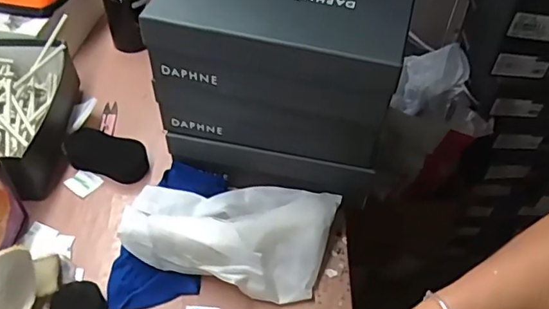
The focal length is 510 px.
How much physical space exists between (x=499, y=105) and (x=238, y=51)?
0.701 meters

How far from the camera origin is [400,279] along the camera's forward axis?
144.5 centimetres

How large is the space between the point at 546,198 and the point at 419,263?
1.204 ft

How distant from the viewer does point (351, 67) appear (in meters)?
0.563

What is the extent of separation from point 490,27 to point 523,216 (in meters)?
0.567

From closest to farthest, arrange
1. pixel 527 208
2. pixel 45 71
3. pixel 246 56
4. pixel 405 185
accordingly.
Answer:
pixel 246 56, pixel 45 71, pixel 405 185, pixel 527 208

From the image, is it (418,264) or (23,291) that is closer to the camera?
(23,291)

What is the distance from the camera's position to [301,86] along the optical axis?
603 mm

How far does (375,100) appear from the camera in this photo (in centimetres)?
60.1

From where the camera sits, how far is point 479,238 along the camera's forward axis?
55.77 inches

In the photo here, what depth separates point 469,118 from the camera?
3.434 ft

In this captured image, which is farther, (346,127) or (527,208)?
(527,208)

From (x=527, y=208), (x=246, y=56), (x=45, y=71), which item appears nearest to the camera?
(x=246, y=56)

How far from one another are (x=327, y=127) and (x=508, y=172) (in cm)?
73.9

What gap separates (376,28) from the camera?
592 mm

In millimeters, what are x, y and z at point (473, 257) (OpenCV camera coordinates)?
(559, 289, 1450)

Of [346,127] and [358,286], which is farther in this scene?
[358,286]

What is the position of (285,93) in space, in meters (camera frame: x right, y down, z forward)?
(0.012, -0.072, 0.615)

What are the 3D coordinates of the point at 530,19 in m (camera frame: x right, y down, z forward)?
(0.451, -0.237, 0.929)

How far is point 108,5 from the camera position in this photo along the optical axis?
0.926 meters

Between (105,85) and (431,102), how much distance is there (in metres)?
0.644

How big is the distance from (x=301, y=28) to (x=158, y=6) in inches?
6.37

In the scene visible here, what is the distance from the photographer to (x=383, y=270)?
4.708ft
